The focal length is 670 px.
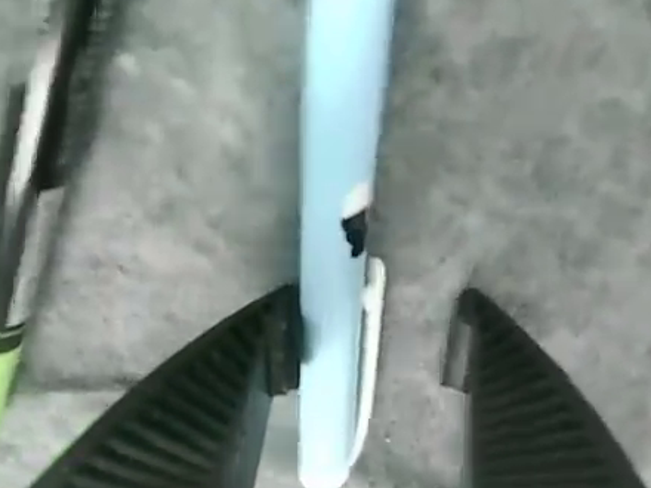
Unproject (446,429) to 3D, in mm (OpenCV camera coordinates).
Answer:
(24, 36, 132)

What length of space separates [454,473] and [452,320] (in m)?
0.04

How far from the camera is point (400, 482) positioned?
14.1 centimetres

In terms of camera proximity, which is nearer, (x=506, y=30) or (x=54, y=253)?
(x=506, y=30)

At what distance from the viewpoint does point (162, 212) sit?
112 millimetres

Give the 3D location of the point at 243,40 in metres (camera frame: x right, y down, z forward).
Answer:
(-0.012, -0.029, 0.096)

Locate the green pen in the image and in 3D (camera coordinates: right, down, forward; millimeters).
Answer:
(49, 132), at (-40, -16, 98)

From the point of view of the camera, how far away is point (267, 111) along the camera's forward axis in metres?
0.10

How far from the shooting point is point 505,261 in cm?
11.2

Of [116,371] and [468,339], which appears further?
[116,371]

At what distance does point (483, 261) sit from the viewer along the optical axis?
112mm

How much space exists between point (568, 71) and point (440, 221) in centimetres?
3.1

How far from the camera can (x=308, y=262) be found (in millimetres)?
109

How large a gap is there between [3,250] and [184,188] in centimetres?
3.0

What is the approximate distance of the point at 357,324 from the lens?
0.381 feet

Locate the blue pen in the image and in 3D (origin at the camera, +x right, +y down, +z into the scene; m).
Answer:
(348, 73), at (0.003, -0.023, 0.090)

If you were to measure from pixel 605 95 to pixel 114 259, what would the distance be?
8.4 cm

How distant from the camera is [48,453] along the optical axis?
14.4 centimetres
